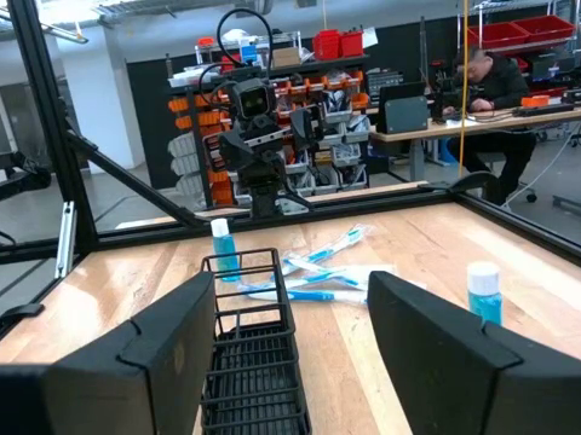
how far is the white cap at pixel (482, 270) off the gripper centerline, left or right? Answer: 17 centimetres to the right
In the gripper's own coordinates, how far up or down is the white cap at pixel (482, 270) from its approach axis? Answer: 9 centimetres down
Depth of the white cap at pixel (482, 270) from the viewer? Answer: about 31 centimetres
